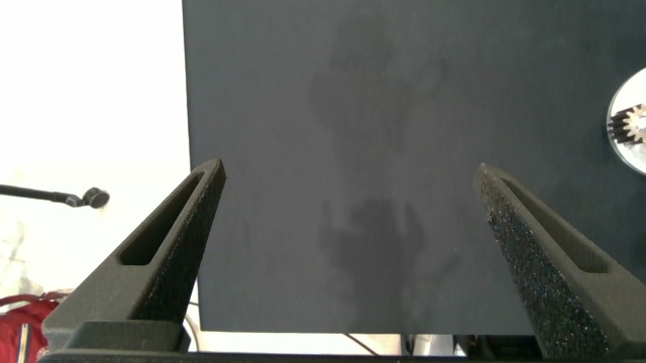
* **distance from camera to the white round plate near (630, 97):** 36.8 centimetres
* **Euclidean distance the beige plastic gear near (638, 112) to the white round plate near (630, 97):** 2.3 centimetres
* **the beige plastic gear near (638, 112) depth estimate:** 35.6 centimetres
